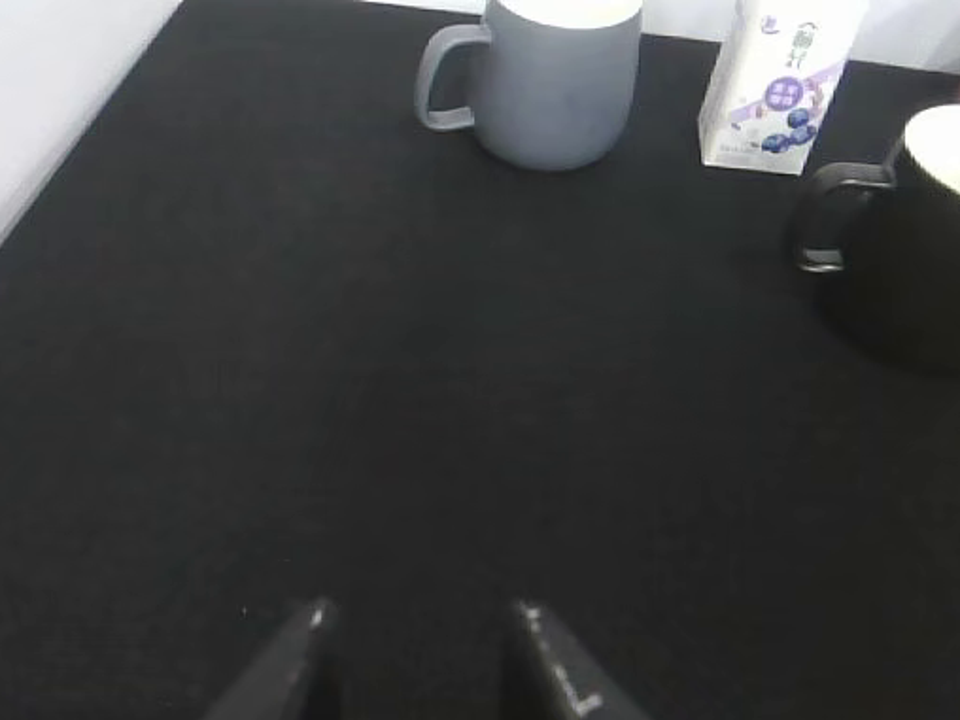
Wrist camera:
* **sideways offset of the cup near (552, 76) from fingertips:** Right 71 millimeters
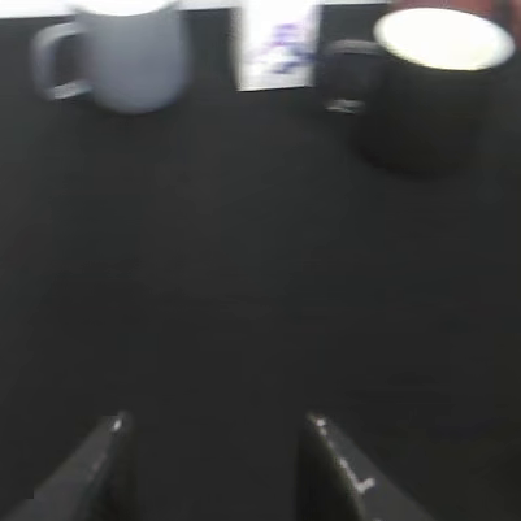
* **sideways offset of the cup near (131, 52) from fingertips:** Left 55 millimeters
